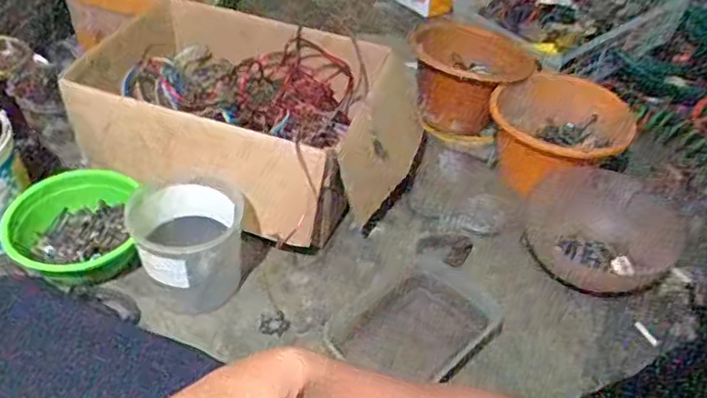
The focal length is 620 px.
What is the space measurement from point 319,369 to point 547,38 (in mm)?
1062

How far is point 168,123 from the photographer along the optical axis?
38.19 inches

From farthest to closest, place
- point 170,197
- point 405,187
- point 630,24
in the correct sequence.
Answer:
point 630,24 → point 405,187 → point 170,197

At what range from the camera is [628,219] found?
1116 millimetres

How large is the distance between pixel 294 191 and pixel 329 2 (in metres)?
0.93

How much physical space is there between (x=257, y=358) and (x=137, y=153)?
0.78 meters

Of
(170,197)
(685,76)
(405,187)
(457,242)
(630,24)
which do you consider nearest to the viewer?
(170,197)

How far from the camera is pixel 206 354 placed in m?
0.91

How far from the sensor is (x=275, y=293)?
99.4 centimetres

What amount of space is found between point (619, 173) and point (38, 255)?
98.7 centimetres

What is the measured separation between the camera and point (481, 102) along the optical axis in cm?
121.9

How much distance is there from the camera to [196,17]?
49.76 inches

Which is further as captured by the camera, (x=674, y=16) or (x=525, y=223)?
(x=674, y=16)

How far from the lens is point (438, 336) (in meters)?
0.95

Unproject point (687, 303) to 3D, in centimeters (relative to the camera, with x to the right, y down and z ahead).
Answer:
(52.7, 16.6, 99.5)

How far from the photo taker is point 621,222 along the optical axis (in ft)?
3.65

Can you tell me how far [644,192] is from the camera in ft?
3.75

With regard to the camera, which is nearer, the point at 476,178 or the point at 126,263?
the point at 126,263

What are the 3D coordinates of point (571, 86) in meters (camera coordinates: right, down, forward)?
(0.406, -0.210, 1.177)

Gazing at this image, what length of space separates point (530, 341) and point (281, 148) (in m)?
0.48

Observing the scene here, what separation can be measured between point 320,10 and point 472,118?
69.0 cm

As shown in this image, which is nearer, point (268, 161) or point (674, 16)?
point (268, 161)

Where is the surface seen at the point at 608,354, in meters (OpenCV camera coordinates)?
(0.386, 0.237, 0.951)
